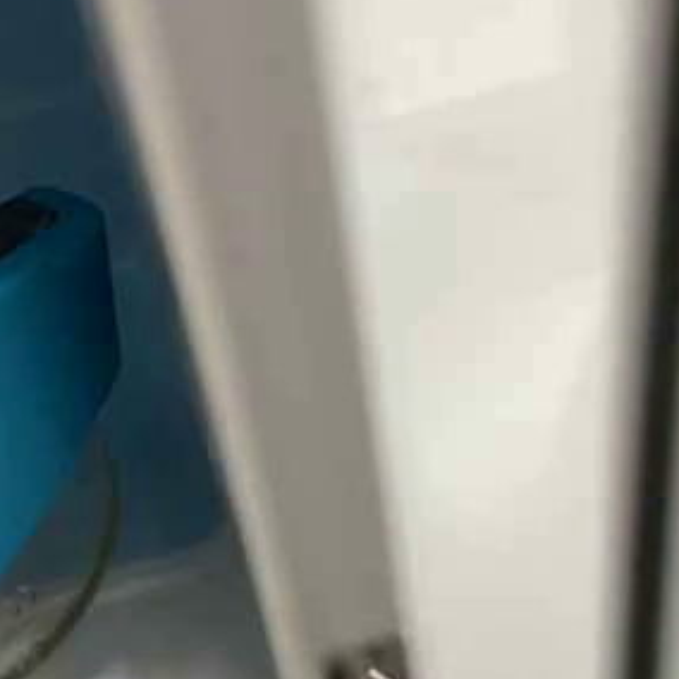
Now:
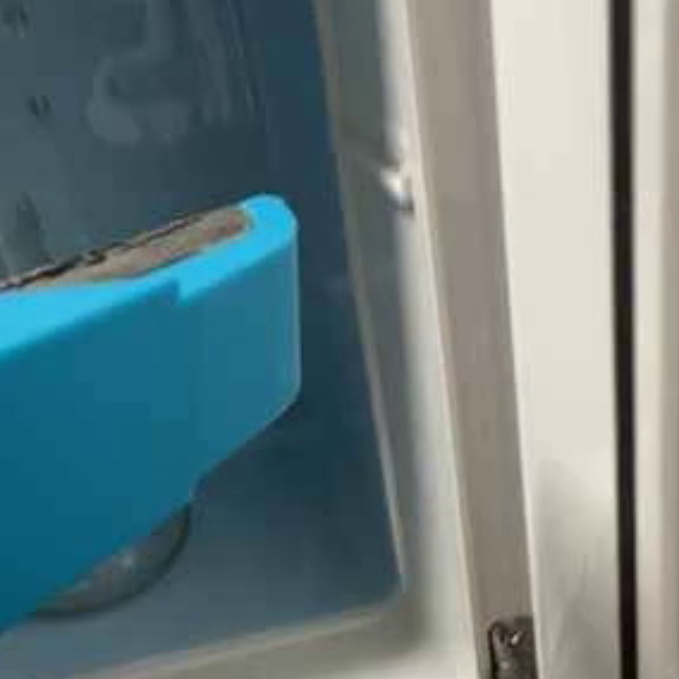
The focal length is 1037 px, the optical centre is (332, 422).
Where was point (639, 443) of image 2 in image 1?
out of view
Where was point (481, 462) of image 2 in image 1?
[268, 316]
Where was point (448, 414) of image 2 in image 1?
[169, 190]
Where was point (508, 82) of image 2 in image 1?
out of view
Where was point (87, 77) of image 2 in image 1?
out of view
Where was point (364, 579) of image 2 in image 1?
[175, 507]
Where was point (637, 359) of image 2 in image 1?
out of view
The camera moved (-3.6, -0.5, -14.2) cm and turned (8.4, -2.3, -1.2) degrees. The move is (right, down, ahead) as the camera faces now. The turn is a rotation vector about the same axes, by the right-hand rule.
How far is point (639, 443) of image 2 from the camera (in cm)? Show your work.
Same point in image 1: out of view, so can't triangulate
Depth: about 19.8 cm
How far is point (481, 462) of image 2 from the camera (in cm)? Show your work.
Same point in image 1: (268, 316)
Lens distortion: small
Without the rotation = (268, 316) rotated by (-8.4, 2.3, 1.2) degrees = (311, 468)
Parallax in x = 311 - 481 = -170 px
Pixels from centre = 311 - 332 = -21 px
Depth = (focal length * move right - pixels from centre * move ahead) / parallax = (1037 * (-3.6) - (-21) * (-14.2)) / (-170) = (-3733.2 - 298.2) / (-170) = -4031.4 / (-170) = 23.7 cm
